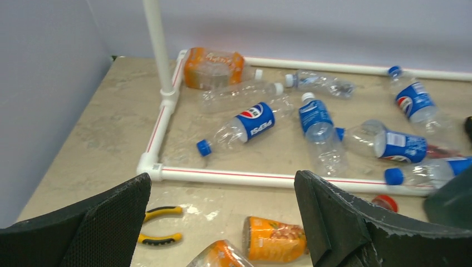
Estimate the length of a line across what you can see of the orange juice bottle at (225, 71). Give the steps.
Actual size ≈ 18.9 cm
Edge pixels: (184, 66), (260, 76)
Apparent size = √((260 - 184)² + (76 - 66)²) = 77 px
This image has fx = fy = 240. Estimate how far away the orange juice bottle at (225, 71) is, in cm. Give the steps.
Depth = focal length · actual size / apparent size = 240 · 18.9 / 77 = 58.9 cm
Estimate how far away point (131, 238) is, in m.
0.12
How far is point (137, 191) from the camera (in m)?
0.12
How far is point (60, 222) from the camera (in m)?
0.07
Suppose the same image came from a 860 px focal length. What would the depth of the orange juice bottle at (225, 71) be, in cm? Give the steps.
Depth = focal length · actual size / apparent size = 860 · 18.9 / 77 = 211.1 cm
